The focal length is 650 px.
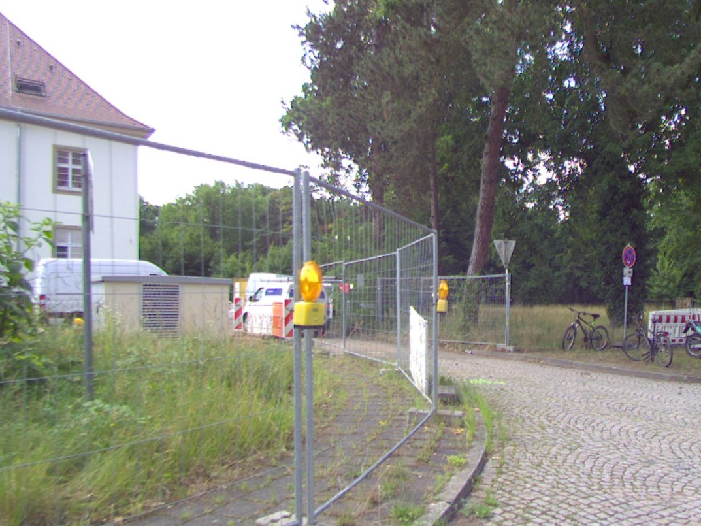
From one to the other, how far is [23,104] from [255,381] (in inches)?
162

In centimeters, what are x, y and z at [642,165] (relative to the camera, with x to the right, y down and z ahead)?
(992, -319, 2114)

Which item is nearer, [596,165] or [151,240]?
[596,165]

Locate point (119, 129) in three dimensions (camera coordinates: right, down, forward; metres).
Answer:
(-0.91, -0.51, 2.76)

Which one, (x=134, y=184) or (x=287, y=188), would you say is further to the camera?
(x=287, y=188)

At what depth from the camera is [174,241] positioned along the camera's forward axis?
79050mm

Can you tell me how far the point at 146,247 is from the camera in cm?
7722

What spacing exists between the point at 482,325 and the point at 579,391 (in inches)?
412

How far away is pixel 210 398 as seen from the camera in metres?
5.69

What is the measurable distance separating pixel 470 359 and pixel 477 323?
668 cm

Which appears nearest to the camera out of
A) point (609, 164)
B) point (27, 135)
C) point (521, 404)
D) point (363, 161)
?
point (521, 404)

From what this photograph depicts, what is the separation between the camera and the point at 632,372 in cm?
1282

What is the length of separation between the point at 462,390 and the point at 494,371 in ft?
11.9

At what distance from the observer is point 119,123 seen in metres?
2.71

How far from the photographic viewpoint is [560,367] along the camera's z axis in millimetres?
13039

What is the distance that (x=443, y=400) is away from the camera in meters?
7.78

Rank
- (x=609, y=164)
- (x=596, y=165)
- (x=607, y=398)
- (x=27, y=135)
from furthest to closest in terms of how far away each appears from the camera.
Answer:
(x=27, y=135), (x=596, y=165), (x=609, y=164), (x=607, y=398)

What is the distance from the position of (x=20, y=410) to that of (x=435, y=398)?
434 cm

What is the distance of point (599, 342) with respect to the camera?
57.8 feet

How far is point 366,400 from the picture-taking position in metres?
7.90

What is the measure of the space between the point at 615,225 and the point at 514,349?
8.73 meters

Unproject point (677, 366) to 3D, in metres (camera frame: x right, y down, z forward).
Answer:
(6.95, 2.12, 12.94)

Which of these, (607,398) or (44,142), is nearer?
(607,398)
